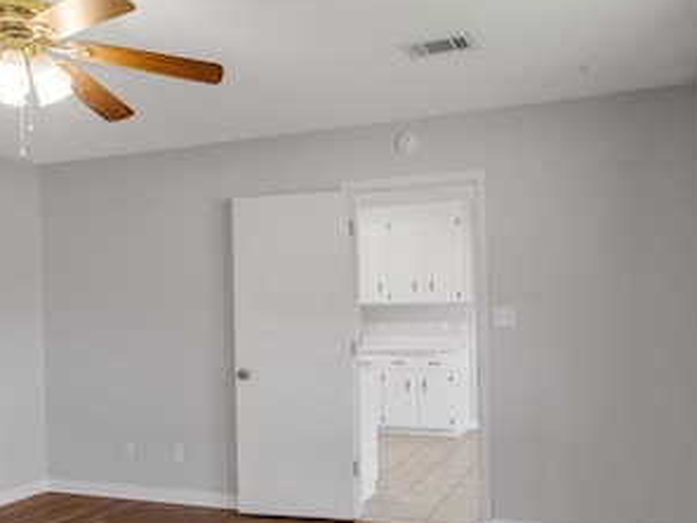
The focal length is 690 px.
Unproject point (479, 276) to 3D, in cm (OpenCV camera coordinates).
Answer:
(79, 10, 420)

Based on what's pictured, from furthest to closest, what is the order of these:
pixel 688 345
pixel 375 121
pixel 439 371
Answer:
pixel 439 371 → pixel 375 121 → pixel 688 345

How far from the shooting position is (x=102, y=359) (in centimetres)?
516

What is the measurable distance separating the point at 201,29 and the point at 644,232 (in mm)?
2574

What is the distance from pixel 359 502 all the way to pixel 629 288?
2.13 metres

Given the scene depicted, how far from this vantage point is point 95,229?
206 inches

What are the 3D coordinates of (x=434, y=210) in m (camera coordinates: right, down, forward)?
(0.92, -0.53, 7.50)

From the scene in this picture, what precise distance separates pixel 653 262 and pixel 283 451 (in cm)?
256

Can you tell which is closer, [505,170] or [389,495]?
[505,170]

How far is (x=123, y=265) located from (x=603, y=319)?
336 cm

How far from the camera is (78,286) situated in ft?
17.3

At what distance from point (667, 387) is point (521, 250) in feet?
3.60

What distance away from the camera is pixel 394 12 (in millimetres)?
2836

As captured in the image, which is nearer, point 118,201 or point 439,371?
point 118,201

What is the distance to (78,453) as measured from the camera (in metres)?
5.18

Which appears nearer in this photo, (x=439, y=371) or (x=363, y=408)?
(x=363, y=408)

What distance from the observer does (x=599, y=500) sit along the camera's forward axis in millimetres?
3880

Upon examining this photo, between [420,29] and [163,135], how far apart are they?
226cm

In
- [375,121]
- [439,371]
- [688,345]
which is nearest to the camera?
[688,345]

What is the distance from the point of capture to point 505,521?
13.3 feet

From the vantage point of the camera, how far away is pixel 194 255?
495 cm

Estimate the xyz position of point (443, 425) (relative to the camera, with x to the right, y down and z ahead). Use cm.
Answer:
(98, 170, 707)

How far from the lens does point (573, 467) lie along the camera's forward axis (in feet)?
12.9
